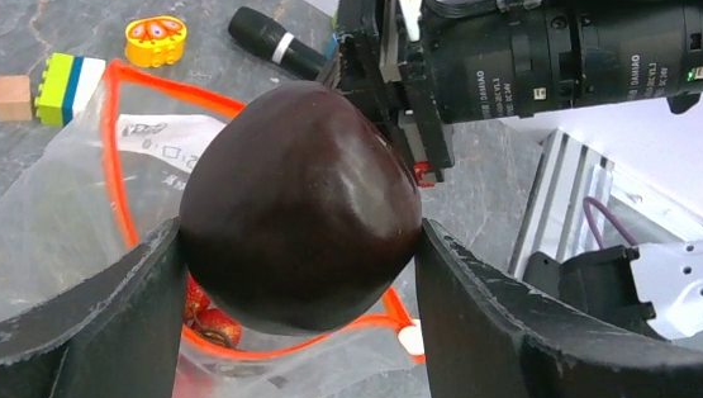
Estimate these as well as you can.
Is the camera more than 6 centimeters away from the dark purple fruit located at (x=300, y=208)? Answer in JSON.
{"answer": true}
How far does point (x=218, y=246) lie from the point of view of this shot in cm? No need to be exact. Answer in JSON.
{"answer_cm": 13}
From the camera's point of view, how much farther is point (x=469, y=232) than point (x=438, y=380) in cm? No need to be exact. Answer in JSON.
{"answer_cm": 49}
